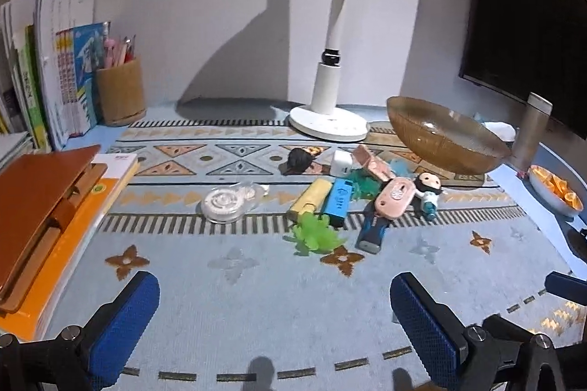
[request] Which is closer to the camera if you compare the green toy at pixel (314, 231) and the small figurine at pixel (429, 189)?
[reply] green toy
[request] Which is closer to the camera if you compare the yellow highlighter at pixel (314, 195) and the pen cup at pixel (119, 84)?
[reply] yellow highlighter
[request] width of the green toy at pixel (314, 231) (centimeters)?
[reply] 4.5
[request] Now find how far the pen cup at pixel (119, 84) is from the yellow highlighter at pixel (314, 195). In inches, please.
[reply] 15.8
